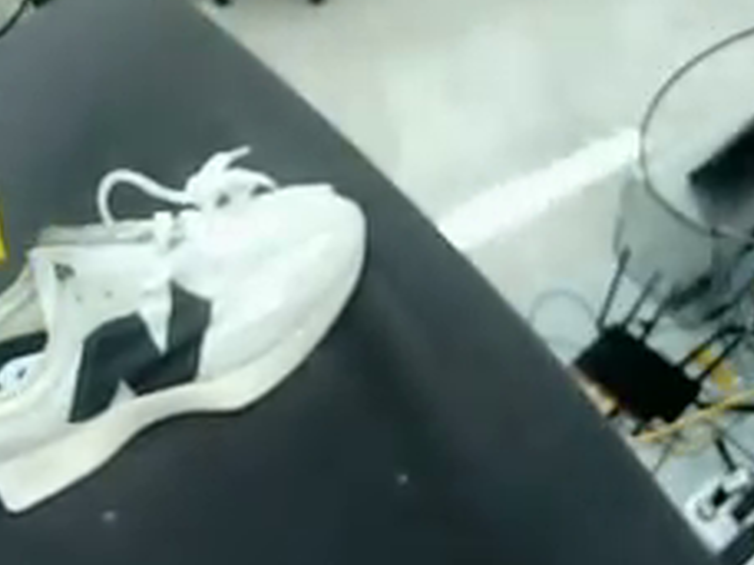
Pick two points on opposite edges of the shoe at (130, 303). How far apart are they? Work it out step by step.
True span ≈ 13.0 cm
Opposite edges: (75, 229), (212, 412)
Apparent span = √((212 − 75)² + (412 − 229)²) = 229 px
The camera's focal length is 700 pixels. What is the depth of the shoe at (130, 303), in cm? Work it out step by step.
Distance from the camera = focal length × true span ÷ apparent span = 700 × 13.0 ÷ 229 = 39.7 cm
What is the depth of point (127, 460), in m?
0.40
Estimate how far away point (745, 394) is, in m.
0.94
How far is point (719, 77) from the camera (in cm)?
169.8
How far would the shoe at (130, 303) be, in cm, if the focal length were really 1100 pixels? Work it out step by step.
Distance from the camera = focal length × true span ÷ apparent span = 1100 × 13.0 ÷ 229 = 62.4 cm
